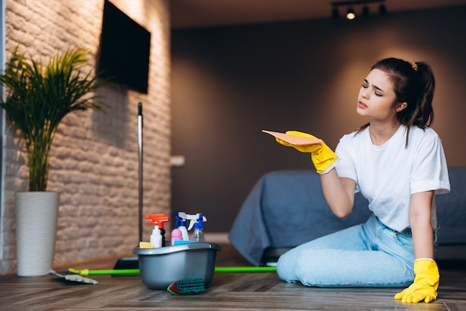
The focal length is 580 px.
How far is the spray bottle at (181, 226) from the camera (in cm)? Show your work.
Edge pixels: (180, 211), (183, 240)
True size parallel to the image plane ≈ 11.2 cm
Size in the image = sqrt((183 - 180)^2 + (240 - 211)^2) = 29 px
Distance from the camera = focal length * true size / size in the image = 580 * 11.2 / 29 = 224.0 cm
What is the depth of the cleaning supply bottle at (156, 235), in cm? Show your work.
Edge pixels: (156, 225), (155, 248)
True size parallel to the image plane ≈ 8.7 cm
Size in the image = sqrt((156 - 155)^2 + (248 - 225)^2) = 23 px
Distance from the camera = focal length * true size / size in the image = 580 * 8.7 / 23 = 219.4 cm
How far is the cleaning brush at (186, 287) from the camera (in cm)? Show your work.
Edge pixels: (166, 288), (204, 285)
True size parallel to the image plane ≈ 13.8 cm
Size in the image = sqrt((204 - 166)^2 + (288 - 285)^2) = 38 px
Distance from the camera = focal length * true size / size in the image = 580 * 13.8 / 38 = 210.6 cm
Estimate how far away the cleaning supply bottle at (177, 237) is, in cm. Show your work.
Edge pixels: (173, 229), (173, 245)
True size parallel to the image plane ≈ 6.0 cm
Size in the image = 245 - 229 = 16 px
Distance from the camera = focal length * true size / size in the image = 580 * 6.0 / 16 = 217.5 cm
